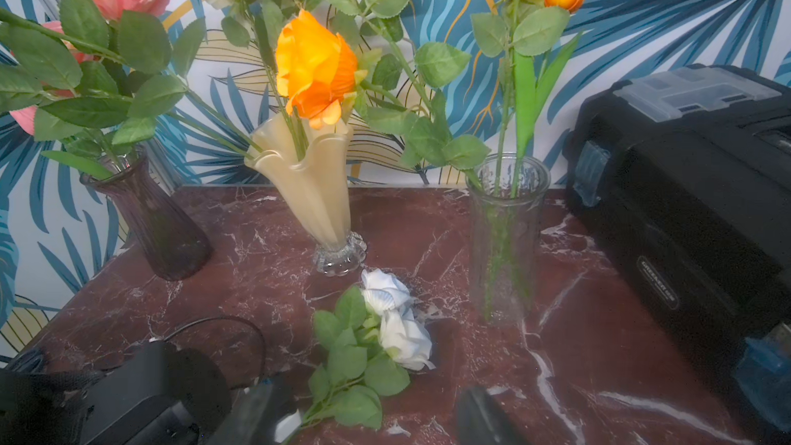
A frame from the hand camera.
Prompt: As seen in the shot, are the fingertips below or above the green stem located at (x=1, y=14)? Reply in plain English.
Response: In the shot, the fingertips are below the green stem located at (x=1, y=14).

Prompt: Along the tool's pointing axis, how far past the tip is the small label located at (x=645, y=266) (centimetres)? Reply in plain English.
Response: The forward distance from the fingertips along the gripper's axis to the small label located at (x=645, y=266) is 26.4 centimetres.

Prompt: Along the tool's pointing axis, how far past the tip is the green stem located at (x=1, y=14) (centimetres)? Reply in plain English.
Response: The forward distance from the fingertips along the gripper's axis to the green stem located at (x=1, y=14) is 20.3 centimetres.

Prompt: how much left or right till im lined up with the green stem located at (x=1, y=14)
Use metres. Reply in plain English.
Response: Centering the tool tip on the green stem located at (x=1, y=14) calls for a sideways translation of 0.254 metres left.

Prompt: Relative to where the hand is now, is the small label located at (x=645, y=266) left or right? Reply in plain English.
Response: In the photo, the small label located at (x=645, y=266) is found to the right of the gripper.

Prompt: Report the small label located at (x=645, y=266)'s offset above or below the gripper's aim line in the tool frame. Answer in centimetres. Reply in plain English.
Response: The up/down offset of the small label located at (x=645, y=266) from the tool axis, in the gripper's frame, is 14.7 centimetres down.

